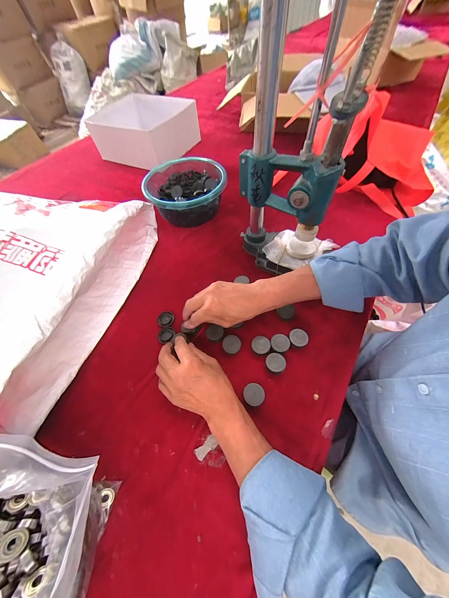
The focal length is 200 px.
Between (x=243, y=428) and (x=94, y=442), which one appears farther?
(x=94, y=442)

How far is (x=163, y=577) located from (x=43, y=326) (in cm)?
34.9

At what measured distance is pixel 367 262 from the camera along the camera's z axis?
307mm

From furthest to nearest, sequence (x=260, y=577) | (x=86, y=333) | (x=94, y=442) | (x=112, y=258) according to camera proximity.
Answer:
1. (x=112, y=258)
2. (x=86, y=333)
3. (x=94, y=442)
4. (x=260, y=577)

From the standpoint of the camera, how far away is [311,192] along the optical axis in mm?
306

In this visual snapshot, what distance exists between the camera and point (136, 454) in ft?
0.980

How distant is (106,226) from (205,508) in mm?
484

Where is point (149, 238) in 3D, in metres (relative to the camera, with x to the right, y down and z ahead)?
(-0.186, -0.149, 0.501)

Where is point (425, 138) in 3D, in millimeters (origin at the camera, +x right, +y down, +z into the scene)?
(524, -418, 529)

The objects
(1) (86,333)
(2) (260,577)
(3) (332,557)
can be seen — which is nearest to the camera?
(3) (332,557)

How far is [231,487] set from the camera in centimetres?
27.2

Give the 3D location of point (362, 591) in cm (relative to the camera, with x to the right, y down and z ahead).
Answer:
(11.8, 25.0, 17.3)

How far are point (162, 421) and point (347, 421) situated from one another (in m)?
0.323

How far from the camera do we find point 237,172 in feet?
2.068

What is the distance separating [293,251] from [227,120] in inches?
33.64

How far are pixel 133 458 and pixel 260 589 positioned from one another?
0.202 m

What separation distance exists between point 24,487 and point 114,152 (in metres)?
0.897

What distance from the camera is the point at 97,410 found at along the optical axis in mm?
327

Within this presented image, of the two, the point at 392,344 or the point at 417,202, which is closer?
the point at 392,344

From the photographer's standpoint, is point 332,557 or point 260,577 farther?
point 260,577

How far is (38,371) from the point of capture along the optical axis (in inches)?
13.66

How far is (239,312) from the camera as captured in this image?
0.322 meters

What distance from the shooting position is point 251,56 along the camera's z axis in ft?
3.209
